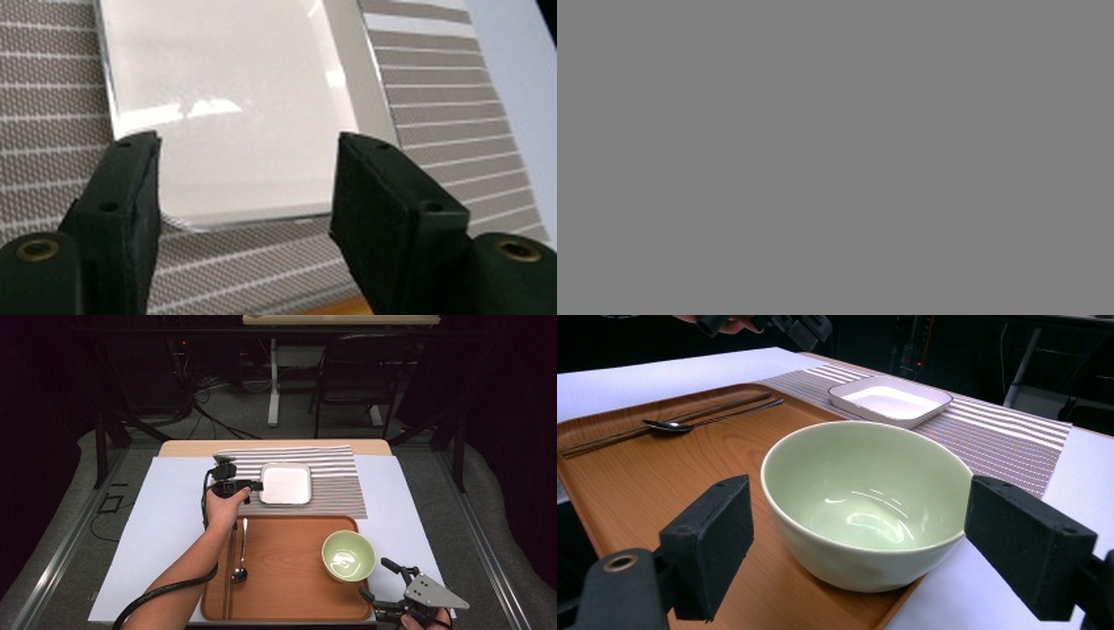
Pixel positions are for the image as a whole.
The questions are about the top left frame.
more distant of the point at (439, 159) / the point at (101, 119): the point at (439, 159)
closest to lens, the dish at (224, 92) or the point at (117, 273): the point at (117, 273)
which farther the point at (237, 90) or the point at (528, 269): the point at (237, 90)
